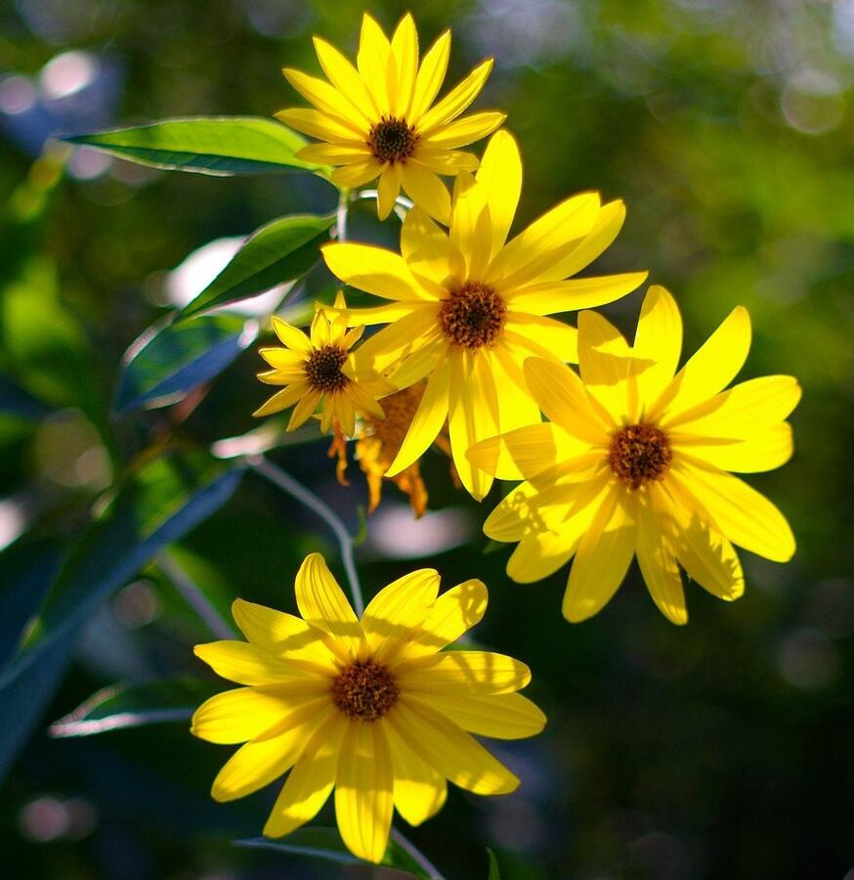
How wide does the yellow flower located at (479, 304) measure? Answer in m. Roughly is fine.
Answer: 0.07
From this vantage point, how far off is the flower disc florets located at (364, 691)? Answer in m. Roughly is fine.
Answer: 0.31
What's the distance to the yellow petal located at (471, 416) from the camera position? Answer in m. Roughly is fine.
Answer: 0.31
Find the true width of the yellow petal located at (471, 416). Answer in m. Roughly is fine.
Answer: 0.01
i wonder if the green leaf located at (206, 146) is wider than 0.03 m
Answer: No.
